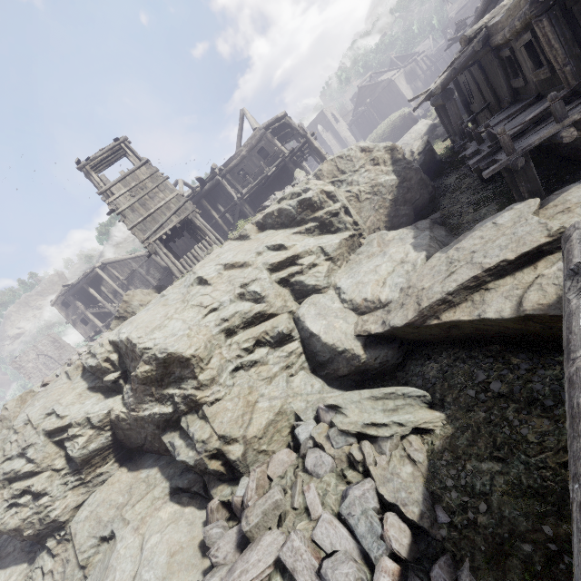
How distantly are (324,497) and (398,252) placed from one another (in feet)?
26.1

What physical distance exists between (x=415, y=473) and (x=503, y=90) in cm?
1620

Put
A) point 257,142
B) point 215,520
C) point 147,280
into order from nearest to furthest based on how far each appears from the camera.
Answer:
1. point 215,520
2. point 257,142
3. point 147,280

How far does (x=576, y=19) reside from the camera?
784 centimetres

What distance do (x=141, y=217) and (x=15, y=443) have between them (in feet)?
38.4

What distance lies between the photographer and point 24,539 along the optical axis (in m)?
9.94

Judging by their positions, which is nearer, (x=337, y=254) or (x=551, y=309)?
(x=551, y=309)

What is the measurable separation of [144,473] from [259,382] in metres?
5.22

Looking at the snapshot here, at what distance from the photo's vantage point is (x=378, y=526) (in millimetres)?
5102

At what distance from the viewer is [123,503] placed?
9375mm

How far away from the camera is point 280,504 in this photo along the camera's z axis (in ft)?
20.4

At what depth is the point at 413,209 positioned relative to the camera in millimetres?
15508

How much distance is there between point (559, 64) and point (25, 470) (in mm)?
20377

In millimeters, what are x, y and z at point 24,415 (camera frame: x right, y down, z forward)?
(-9583, 4505, 10484)

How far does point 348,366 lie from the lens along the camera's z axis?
871 cm

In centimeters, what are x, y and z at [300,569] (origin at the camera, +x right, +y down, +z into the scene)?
(17, 491, 511)

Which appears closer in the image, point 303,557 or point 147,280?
point 303,557

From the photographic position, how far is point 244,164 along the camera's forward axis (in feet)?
79.4

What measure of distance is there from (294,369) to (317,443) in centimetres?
262

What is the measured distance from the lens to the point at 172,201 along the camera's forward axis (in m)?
17.4

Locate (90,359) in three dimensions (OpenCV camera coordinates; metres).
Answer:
(-7.11, 2.47, 10.31)

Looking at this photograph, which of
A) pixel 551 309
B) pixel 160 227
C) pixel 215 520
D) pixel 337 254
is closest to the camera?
pixel 551 309
